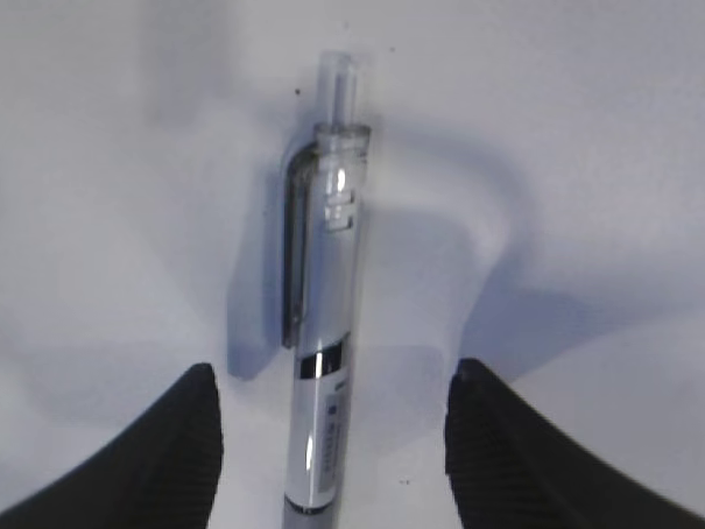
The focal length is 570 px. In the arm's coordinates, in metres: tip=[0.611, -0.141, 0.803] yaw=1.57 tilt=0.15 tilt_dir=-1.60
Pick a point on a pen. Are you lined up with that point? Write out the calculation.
Pen: pixel (326, 351)
Spot straight below the gripper: (328, 377)
Gap right in the picture ≈ 0.000 m
Gap up in the picture ≈ 0.008 m
Picture right, in the arm's axes = (cos(yaw), sin(yaw)) = (cos(1.57), sin(1.57)) = (0.001, 1.000)
Picture up, in the arm's axes = (-sin(yaw), cos(yaw)) = (-1.000, 0.001)
Move = gap right × picture right + gap up × picture up = 0.000 × (0.001, 1.000) + 0.008 × (-1.000, 0.001) = (-0.008, 0.000) m
New position = tip + move = (0.611, -0.141) + (-0.008, 0.000) = (0.603, -0.141) m
Length of the move = √((-0.008)² + 0.000²) = 0.008 m
Lined up (within 0.02 m)? 0.008 < 0.02, so yes
